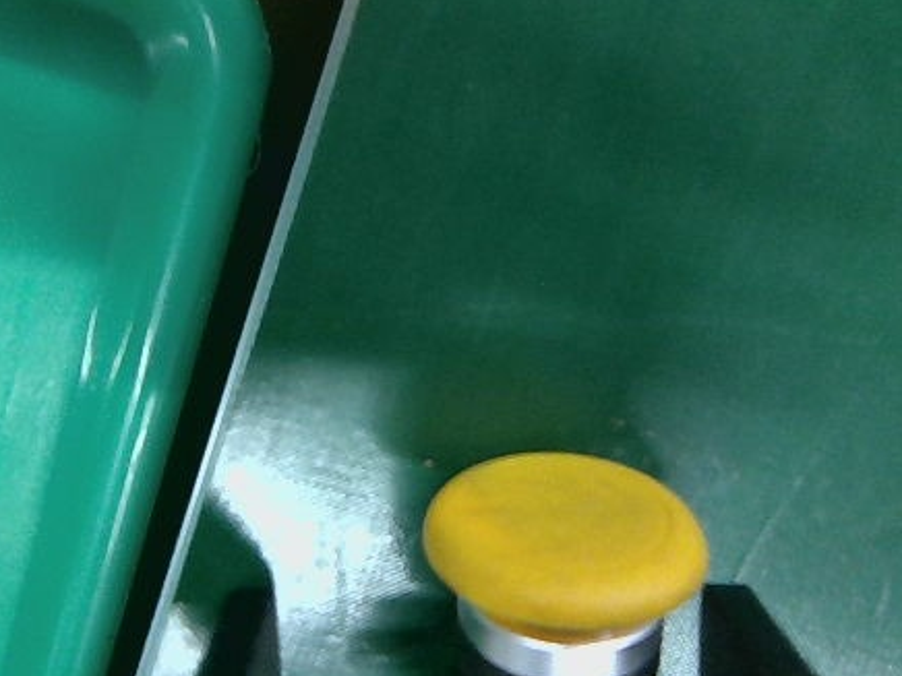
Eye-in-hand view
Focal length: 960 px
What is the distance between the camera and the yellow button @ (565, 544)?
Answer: About 13.2 cm.
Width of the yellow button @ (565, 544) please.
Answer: My estimate is 4.0 cm.
